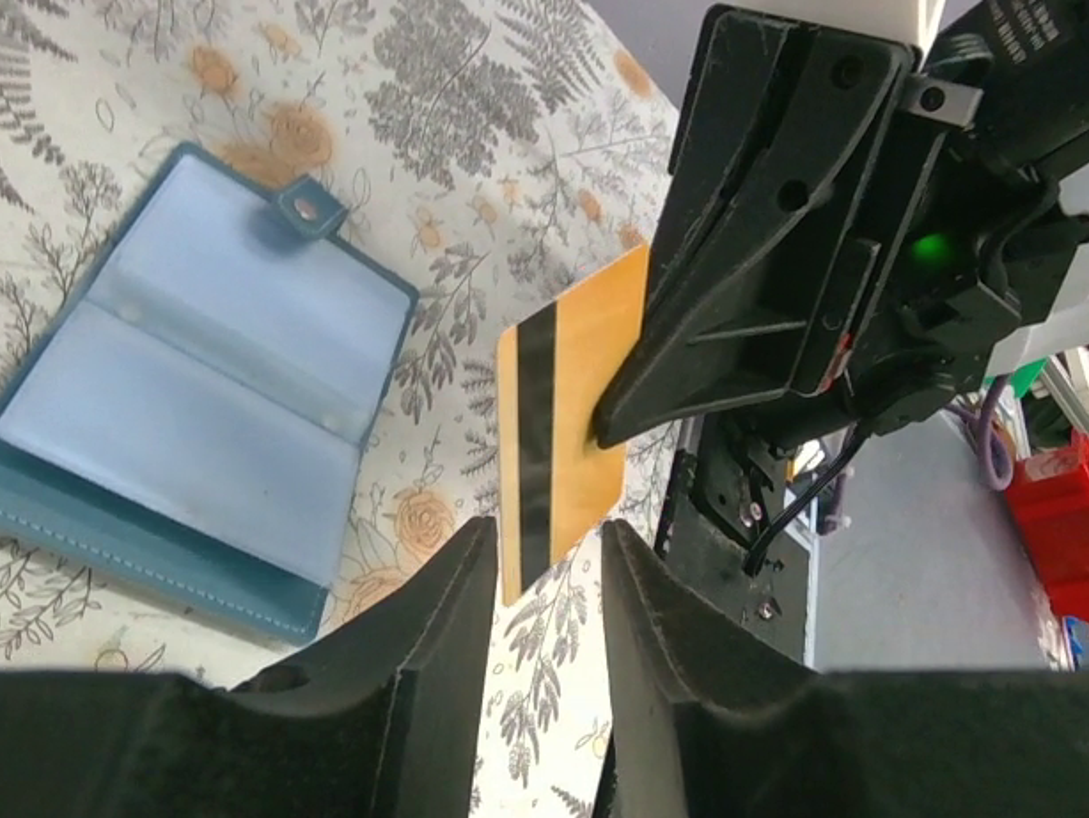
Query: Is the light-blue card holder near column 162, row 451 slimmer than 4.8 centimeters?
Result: no
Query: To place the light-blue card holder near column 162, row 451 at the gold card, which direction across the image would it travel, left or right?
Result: right
